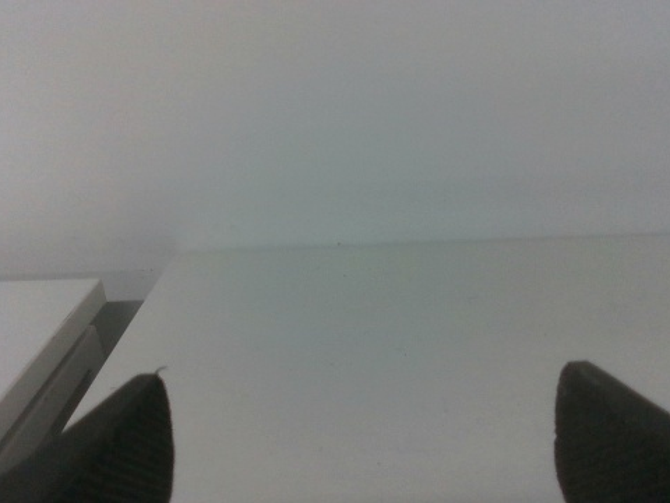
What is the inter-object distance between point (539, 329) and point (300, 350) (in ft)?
0.620

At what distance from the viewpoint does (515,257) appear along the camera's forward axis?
613mm

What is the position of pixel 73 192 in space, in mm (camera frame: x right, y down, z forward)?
(-270, -61, 662)

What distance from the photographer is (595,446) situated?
0.331ft

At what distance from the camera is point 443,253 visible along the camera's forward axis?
24.87 inches

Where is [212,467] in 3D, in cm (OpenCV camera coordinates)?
(-7.4, 13.0, 38.4)

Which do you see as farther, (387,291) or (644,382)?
(387,291)

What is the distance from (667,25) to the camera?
559 mm

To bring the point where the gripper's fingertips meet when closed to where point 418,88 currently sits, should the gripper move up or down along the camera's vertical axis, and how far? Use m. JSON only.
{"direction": "up", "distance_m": 0.183}

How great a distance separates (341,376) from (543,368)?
145 mm

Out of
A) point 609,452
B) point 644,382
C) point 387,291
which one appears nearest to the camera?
point 609,452

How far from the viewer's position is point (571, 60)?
57.6 centimetres

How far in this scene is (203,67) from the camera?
1.961ft

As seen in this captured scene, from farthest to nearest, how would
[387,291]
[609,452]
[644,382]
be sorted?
[387,291] > [644,382] > [609,452]

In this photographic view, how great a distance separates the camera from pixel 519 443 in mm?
383

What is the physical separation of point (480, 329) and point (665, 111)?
0.946ft

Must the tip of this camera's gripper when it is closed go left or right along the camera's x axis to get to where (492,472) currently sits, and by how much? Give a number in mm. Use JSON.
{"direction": "right", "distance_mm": 84}

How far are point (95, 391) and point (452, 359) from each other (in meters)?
0.261

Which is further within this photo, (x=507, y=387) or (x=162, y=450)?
(x=507, y=387)

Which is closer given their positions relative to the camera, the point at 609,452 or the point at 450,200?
the point at 609,452

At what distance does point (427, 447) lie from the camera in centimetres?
38.6

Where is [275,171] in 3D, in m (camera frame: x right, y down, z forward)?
(-0.060, -0.081, 0.638)

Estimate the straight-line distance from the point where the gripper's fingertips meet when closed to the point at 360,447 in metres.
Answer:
0.287

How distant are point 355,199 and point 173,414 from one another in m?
0.299

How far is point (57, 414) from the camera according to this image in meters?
0.532

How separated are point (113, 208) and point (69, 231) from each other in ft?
0.192

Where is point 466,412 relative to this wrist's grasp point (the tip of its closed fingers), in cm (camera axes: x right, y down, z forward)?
(8.0, 7.7, 29.4)
